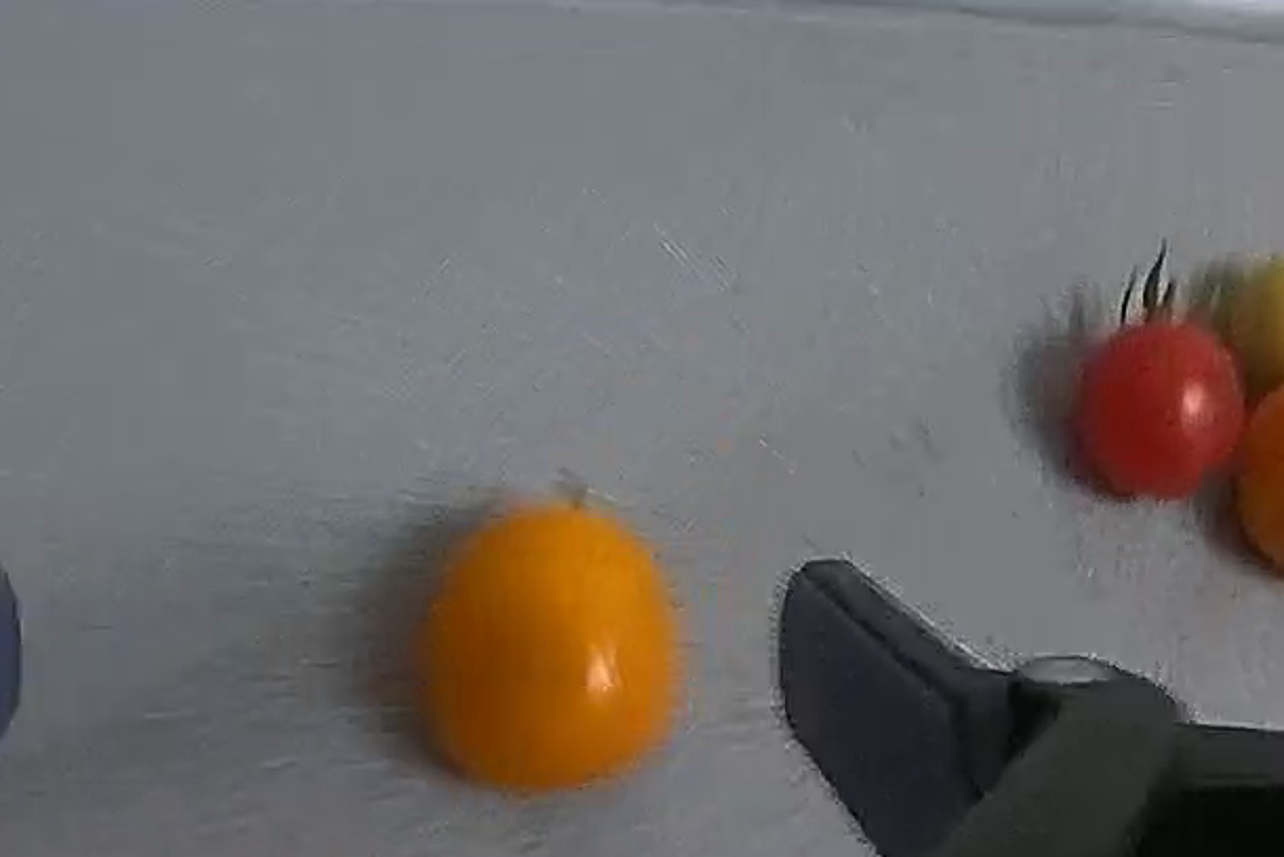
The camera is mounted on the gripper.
Give me the width of the orange @ x=548, y=658, please.
Answer:
3.6 cm
Tell me: the orange @ x=548, y=658 or the red tomato @ x=1156, y=420, which is nearer the camera?
Answer:
The orange
